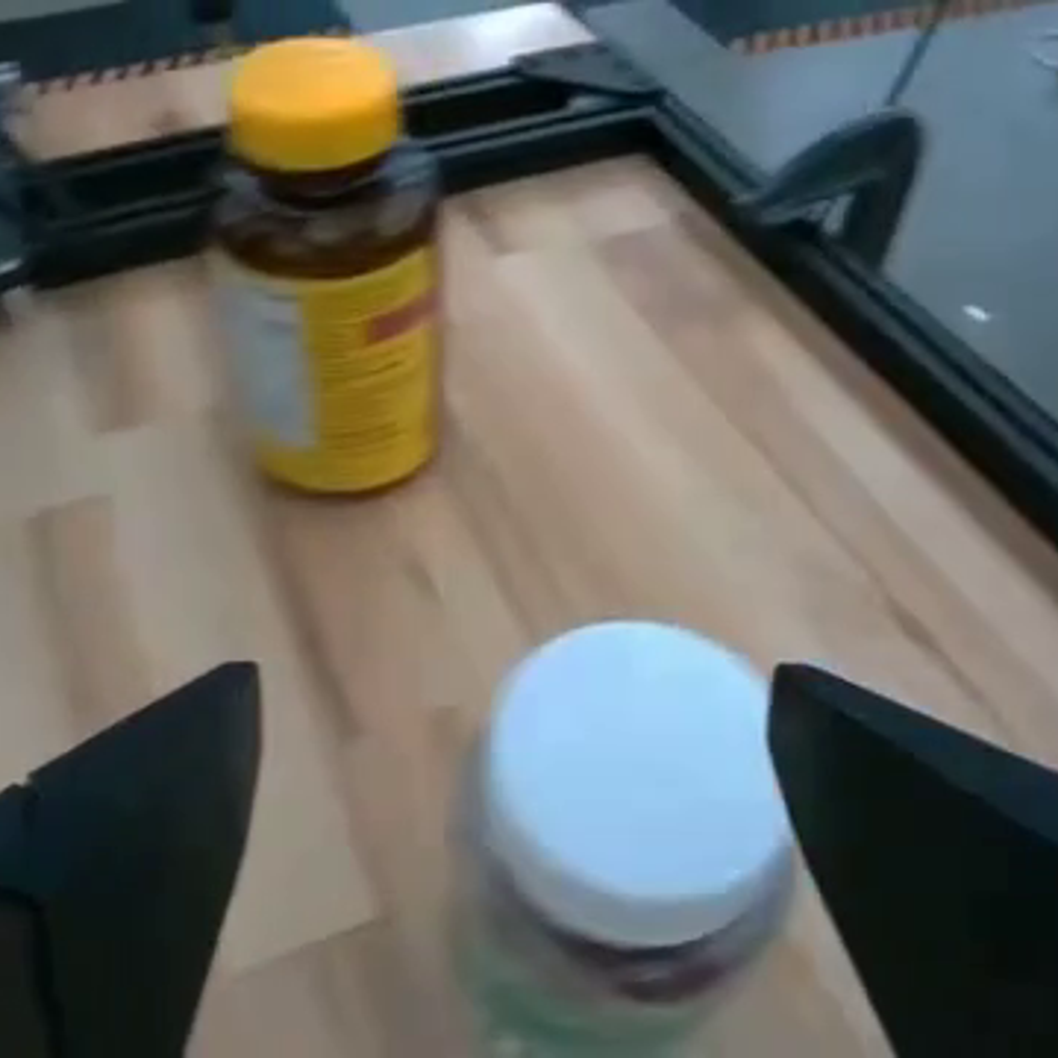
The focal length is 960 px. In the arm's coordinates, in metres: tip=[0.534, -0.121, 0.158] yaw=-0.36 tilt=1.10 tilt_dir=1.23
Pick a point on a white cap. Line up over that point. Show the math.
White cap: pixel (636, 833)
Spot straight below the gripper: (512, 908)
Error right in the picture ≈ 0.018 m
Error up in the picture ≈ 0.004 m
Picture right, in the arm's axes = (cos(yaw), sin(yaw)) = (cos(-0.36), sin(-0.36)) = (0.936, -0.352)
Picture up, in the arm's axes = (-sin(yaw), cos(yaw)) = (0.352, 0.936)
Move = error right × picture right + error up × picture up = 0.018 × (0.936, -0.352) + 0.004 × (0.352, 0.936) = (0.018, -0.003) m
Goal = tip + move = (0.534, -0.121) + (0.018, -0.003) = (0.552, -0.124) m
Distance to move = √(0.018² + (-0.003)²) = 0.018 m
Lined up already (within 0.02 m)? 0.018 < 0.02, so yes
